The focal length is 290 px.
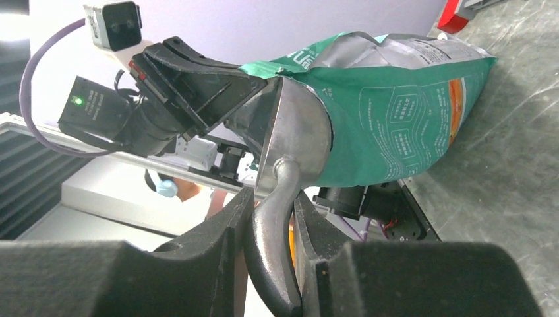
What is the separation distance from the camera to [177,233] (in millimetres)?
3275

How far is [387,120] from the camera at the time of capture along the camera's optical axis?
0.965 ft

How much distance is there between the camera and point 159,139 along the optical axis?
0.343 metres

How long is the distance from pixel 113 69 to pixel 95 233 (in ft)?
9.960

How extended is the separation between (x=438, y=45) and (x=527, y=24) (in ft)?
0.477

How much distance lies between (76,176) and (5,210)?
652 mm

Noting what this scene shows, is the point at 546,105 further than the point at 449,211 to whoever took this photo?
No

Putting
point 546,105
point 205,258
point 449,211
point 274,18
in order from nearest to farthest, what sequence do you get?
point 205,258 < point 546,105 < point 449,211 < point 274,18

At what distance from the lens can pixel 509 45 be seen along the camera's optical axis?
15.54 inches

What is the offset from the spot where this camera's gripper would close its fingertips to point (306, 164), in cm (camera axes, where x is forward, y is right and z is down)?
(1.0, 1.8, -1.5)

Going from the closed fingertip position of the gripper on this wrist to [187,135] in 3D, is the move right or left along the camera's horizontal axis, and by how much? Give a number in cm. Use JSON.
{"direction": "left", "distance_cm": 9.4}

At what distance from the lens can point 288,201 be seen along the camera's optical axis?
0.397 feet

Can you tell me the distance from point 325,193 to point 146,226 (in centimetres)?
329.2

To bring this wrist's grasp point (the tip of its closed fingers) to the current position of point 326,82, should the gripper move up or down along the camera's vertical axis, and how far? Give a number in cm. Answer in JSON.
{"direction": "up", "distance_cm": 8.8}

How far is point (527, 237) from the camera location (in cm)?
29.6

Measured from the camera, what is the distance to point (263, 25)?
661 mm

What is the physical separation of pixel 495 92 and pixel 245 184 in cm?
45.6

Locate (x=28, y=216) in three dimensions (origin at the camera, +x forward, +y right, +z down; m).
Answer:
(2.844, -2.580, 0.600)

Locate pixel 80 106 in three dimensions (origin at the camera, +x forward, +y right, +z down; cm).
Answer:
(30.2, -21.7, -5.4)

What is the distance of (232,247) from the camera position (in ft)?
0.278

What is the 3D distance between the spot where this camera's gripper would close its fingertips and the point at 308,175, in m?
0.023

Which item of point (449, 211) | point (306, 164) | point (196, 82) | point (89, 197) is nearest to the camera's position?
point (306, 164)

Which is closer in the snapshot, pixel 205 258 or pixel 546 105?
pixel 205 258

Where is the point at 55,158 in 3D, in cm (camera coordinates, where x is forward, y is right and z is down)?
(298.9, -241.9, 1.8)

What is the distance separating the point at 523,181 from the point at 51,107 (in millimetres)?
1011

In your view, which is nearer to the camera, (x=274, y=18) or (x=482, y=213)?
(x=482, y=213)

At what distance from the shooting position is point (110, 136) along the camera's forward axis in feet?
1.077
